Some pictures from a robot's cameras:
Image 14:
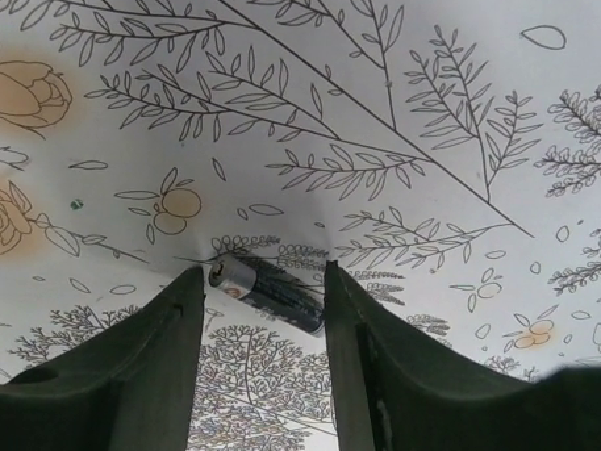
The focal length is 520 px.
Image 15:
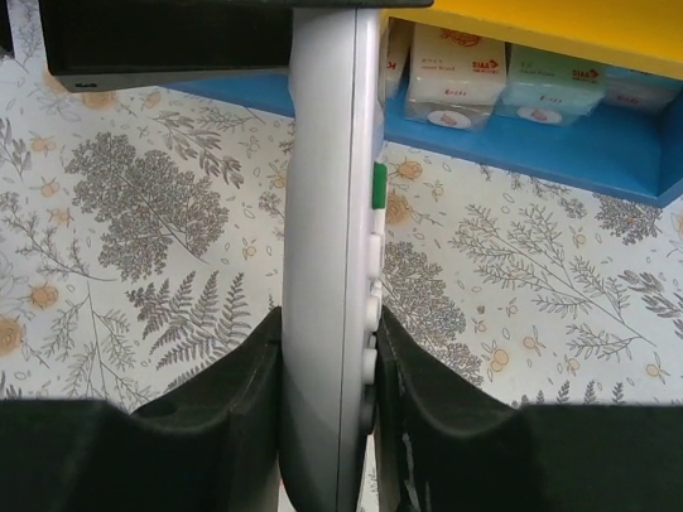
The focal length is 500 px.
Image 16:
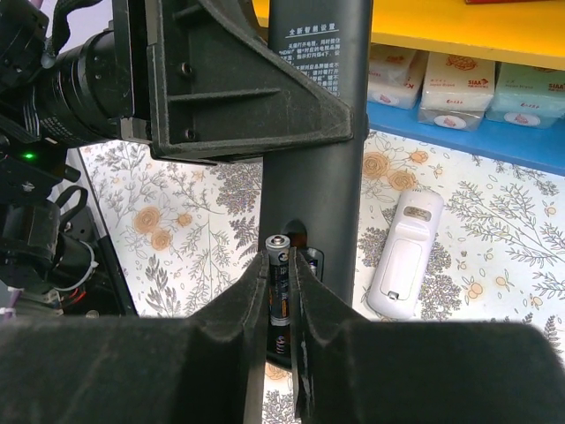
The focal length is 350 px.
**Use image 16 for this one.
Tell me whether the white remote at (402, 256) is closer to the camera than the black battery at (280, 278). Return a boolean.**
False

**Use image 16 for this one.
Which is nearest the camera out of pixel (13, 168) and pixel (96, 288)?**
pixel (13, 168)

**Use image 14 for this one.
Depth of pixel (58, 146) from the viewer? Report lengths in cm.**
11.3

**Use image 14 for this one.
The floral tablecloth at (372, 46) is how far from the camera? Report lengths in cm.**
10.9

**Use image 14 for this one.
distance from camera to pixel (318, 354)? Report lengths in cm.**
18.7

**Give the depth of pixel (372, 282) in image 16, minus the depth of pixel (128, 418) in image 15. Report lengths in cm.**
32.5

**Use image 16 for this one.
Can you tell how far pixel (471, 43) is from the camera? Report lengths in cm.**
29.3

